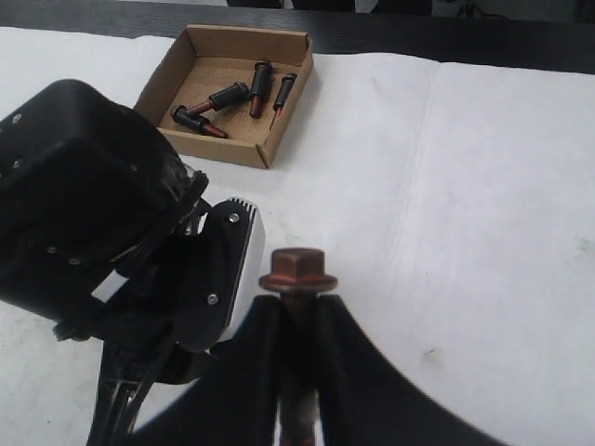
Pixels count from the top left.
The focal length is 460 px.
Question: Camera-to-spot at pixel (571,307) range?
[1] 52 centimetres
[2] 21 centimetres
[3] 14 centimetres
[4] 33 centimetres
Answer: [4] 33 centimetres

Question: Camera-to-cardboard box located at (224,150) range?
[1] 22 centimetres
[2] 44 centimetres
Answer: [2] 44 centimetres

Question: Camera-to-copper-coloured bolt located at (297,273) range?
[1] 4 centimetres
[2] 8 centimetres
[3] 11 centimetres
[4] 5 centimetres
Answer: [3] 11 centimetres

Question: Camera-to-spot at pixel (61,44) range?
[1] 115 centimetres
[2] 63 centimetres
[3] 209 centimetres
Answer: [2] 63 centimetres

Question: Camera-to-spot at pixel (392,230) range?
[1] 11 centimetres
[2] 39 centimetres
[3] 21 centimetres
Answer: [2] 39 centimetres

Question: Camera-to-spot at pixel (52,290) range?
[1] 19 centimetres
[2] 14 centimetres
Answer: [1] 19 centimetres

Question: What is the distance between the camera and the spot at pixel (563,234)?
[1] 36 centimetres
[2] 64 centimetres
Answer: [1] 36 centimetres

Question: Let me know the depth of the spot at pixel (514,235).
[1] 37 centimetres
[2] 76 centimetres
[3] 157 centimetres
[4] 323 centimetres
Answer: [1] 37 centimetres

